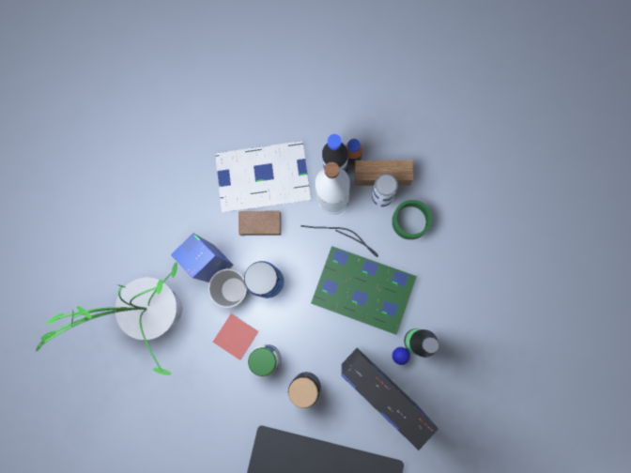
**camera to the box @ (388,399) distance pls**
1.08 m.

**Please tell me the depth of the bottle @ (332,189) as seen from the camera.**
1.22 m.

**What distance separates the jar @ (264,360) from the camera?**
1.29 m.

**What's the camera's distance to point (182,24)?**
1.53 m.

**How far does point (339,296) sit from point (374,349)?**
0.15 m.

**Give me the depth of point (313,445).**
1.35 m.

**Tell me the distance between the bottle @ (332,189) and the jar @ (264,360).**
0.42 m.

